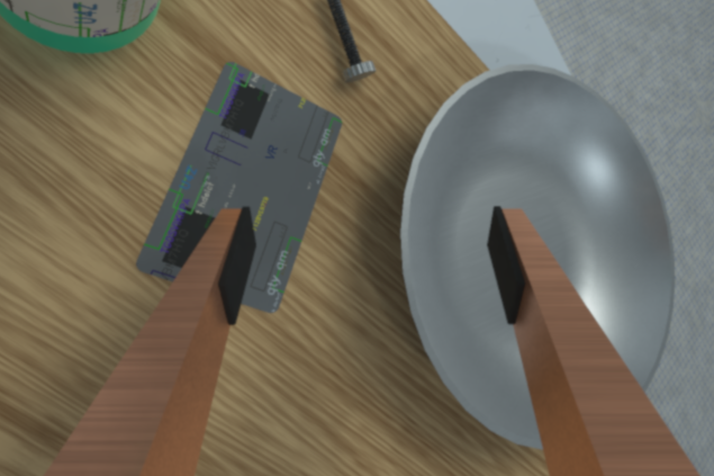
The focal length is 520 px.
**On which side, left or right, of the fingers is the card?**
left

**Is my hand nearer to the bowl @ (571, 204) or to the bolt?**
bolt

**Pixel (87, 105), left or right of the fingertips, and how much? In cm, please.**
9.8 left

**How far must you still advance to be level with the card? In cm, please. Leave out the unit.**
4.4

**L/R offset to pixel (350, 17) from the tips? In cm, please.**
1.0 left

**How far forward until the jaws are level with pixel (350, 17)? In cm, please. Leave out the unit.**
11.2

